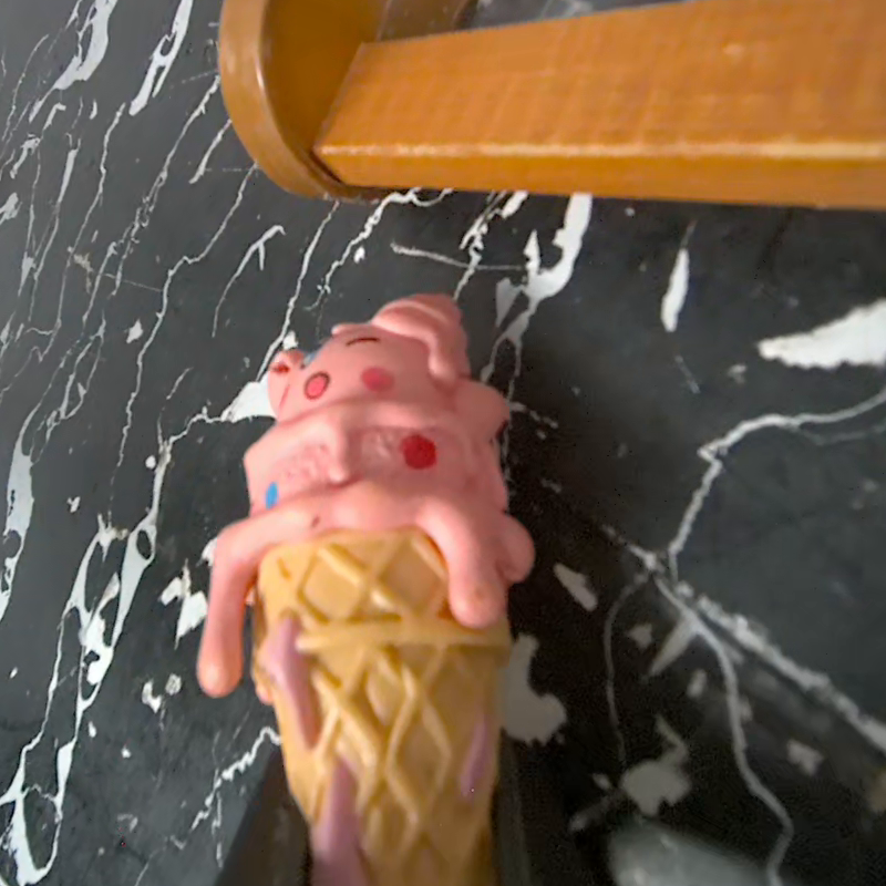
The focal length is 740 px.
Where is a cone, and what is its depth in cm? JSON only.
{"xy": [405, 673], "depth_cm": 7.6}
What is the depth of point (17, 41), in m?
0.274
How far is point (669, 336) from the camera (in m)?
0.097
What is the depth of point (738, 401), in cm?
9.0
